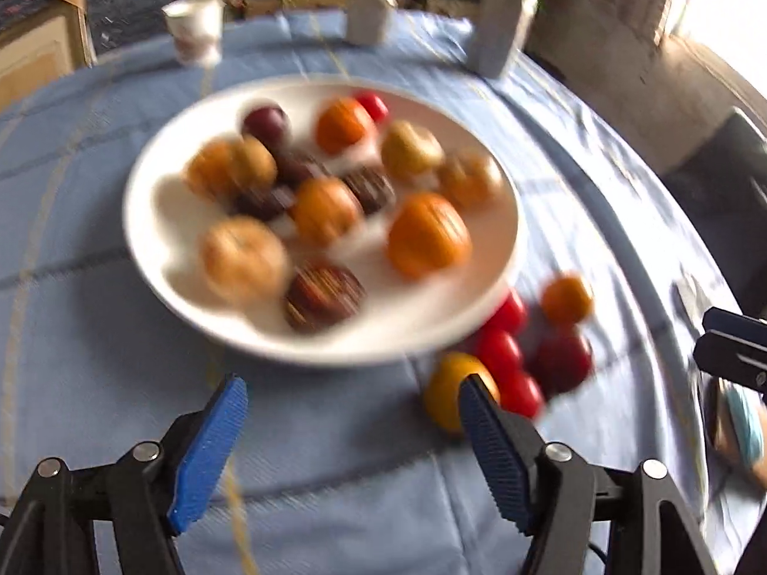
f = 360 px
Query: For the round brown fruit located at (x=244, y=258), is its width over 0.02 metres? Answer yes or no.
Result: Yes
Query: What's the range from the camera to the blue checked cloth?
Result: Approx. 0.147 metres
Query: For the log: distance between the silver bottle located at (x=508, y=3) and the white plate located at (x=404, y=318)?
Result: Approx. 0.415 metres
